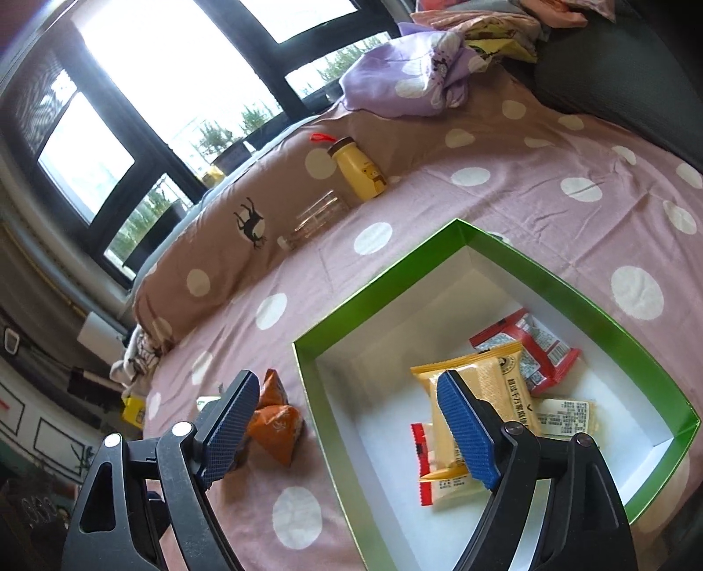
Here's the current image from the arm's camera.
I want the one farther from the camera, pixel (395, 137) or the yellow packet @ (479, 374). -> Farther: pixel (395, 137)
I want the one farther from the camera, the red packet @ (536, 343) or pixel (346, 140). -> Farther: pixel (346, 140)
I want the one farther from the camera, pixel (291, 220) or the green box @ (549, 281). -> Farther: pixel (291, 220)
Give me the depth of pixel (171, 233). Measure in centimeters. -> 64.8 centimeters, roughly.
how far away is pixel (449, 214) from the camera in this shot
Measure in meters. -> 0.362 meters from the camera.
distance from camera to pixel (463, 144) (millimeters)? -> Around 486 millimeters.
